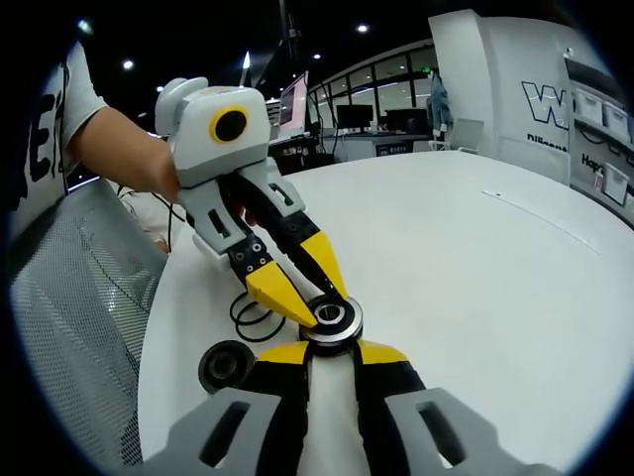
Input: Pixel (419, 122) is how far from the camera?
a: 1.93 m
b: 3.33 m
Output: a: 1.93 m
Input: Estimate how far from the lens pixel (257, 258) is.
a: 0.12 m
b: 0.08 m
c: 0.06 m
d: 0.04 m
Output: a: 0.12 m
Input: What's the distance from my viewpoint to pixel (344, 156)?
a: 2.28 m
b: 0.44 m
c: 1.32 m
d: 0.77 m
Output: a: 2.28 m
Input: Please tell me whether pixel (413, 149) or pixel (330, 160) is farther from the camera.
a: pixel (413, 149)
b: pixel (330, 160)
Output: b: pixel (330, 160)
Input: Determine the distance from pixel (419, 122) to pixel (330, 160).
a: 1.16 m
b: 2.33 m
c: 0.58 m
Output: a: 1.16 m
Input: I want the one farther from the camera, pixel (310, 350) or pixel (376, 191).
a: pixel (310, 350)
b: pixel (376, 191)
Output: b: pixel (376, 191)
